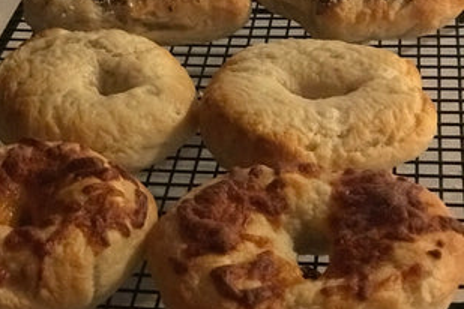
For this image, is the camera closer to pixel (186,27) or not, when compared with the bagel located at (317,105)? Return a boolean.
false

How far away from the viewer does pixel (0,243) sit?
23.4 inches

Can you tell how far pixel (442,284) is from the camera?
22.6 inches

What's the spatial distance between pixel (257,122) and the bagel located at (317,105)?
1.2 inches

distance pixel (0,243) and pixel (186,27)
8.5 inches

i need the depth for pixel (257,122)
26.1 inches

